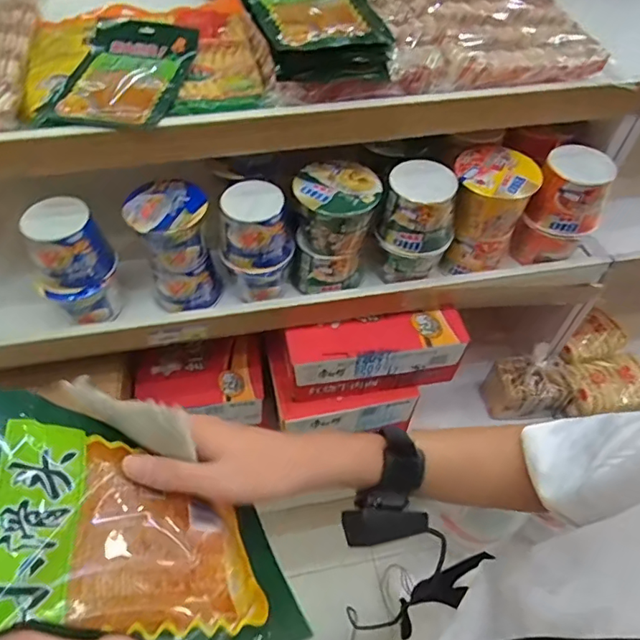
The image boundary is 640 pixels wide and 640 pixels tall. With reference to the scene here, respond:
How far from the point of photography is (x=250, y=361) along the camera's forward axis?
111.4cm

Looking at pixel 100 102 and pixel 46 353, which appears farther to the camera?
pixel 46 353

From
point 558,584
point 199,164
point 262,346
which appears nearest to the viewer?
point 558,584

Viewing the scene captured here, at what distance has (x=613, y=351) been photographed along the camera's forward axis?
1.312m

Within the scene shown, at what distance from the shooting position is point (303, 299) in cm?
94.3

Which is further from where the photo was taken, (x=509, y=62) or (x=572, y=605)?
(x=509, y=62)

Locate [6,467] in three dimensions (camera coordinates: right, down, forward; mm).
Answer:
(-196, 92, 319)

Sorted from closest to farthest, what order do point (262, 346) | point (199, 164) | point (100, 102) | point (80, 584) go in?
1. point (80, 584)
2. point (100, 102)
3. point (199, 164)
4. point (262, 346)

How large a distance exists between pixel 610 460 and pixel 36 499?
0.375m

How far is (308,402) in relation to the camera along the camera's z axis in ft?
3.394

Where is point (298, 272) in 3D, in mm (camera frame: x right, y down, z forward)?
(-42, -92, 991)

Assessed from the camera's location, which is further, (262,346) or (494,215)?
(262,346)

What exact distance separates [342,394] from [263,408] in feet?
0.596

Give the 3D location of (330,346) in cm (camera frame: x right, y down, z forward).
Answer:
(2.0, 5.0, 98.1)

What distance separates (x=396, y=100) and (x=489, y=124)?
17.4cm

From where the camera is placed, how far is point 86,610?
29.9 centimetres

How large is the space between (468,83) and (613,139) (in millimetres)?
309

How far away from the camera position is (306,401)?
102.6 centimetres

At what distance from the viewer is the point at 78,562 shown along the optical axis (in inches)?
12.31

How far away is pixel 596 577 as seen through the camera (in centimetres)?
31.5

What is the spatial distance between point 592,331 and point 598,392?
0.581 ft

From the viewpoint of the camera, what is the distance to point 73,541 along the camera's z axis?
1.039 ft

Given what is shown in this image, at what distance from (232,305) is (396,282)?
316mm
